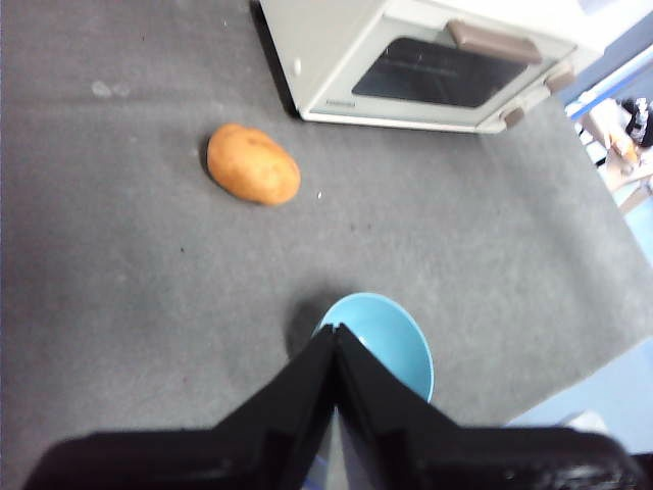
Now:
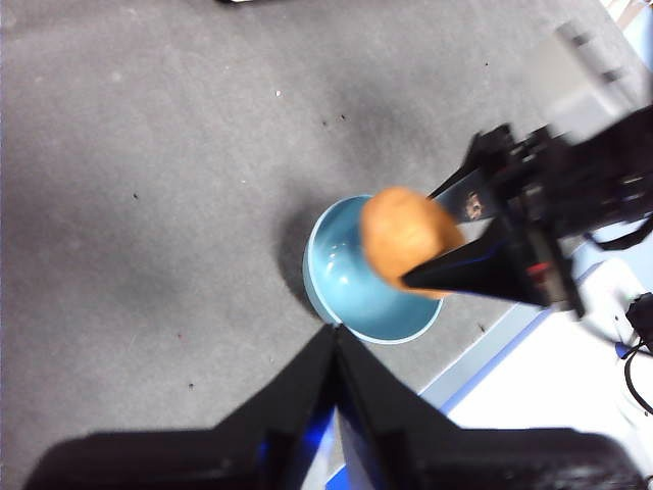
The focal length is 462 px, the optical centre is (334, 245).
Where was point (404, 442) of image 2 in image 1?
on the gripper
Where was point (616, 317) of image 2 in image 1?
hidden
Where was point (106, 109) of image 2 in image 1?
[179, 175]
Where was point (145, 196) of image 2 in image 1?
[190, 252]
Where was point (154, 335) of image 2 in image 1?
[163, 374]
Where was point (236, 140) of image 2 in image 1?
[276, 224]
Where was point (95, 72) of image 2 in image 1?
[178, 145]
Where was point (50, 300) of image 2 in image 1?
[86, 320]
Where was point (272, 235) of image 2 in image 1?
[287, 311]
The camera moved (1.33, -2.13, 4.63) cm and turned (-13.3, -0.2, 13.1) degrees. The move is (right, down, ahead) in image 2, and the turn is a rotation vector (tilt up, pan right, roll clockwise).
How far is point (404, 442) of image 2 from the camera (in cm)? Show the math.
Same point in image 1: it moves with the camera, so can't triangulate
Depth by eye ≈ 5.5 cm
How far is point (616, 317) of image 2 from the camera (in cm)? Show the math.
Same point in image 1: hidden, so can't triangulate
Depth by eye ≈ 53.2 cm
